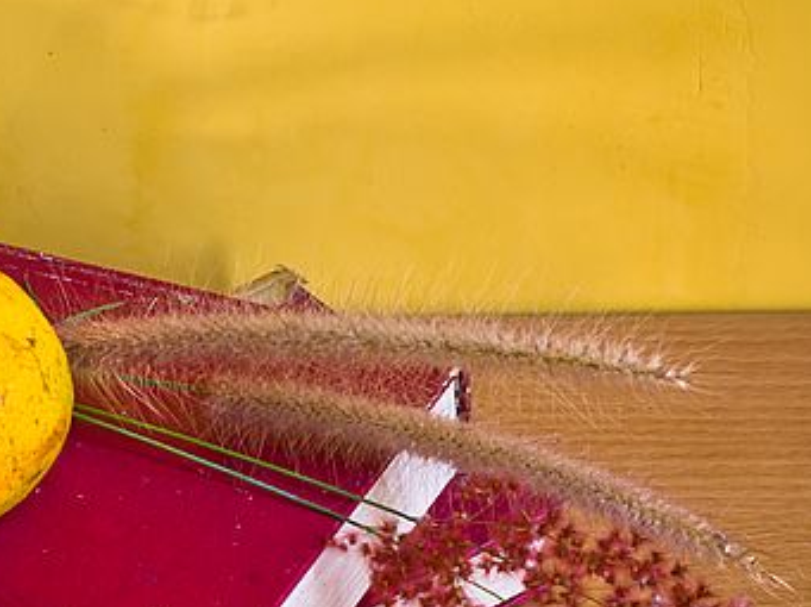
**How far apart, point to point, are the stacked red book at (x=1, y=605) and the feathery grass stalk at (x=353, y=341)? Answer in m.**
approximately 0.11 metres

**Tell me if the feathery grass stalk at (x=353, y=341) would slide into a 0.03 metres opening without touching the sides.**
yes

